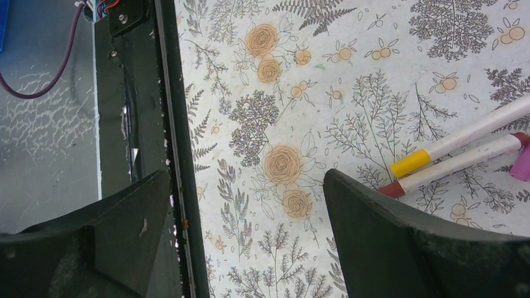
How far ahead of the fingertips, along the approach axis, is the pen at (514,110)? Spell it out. Seven centimetres.
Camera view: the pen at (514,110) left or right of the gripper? Right.
